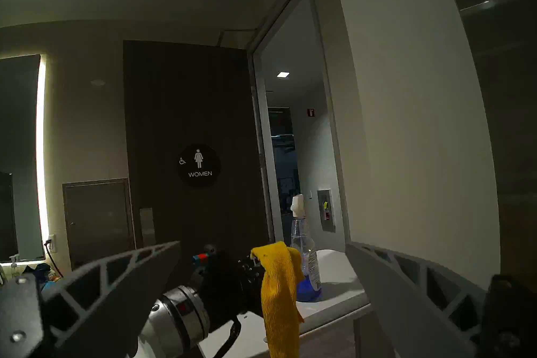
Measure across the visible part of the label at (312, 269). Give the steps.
Physical size ≈ 10.4 cm
Edges: (310, 251), (316, 291)
Size in the image = √((316 − 310)² + (291 − 251)²) = 40 px
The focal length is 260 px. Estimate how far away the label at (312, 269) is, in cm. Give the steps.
Depth = focal length × physical size ÷ size in the image = 260 × 10.4 ÷ 40 = 67.6 cm
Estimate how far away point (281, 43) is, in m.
2.569
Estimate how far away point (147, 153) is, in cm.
161.8
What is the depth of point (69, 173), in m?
1.590
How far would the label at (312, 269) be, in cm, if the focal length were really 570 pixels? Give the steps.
Depth = focal length × physical size ÷ size in the image = 570 × 10.4 ÷ 40 = 148.2 cm
